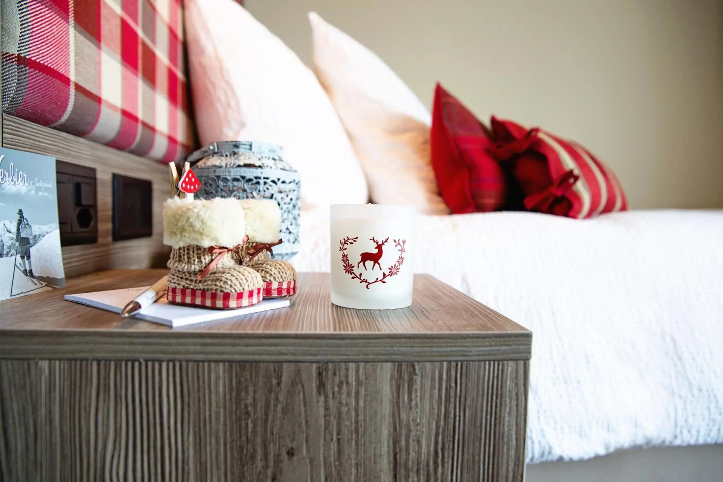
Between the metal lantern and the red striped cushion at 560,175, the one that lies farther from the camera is the red striped cushion.
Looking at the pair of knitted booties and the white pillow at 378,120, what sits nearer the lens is the pair of knitted booties.
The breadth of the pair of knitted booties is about 12.1 centimeters.
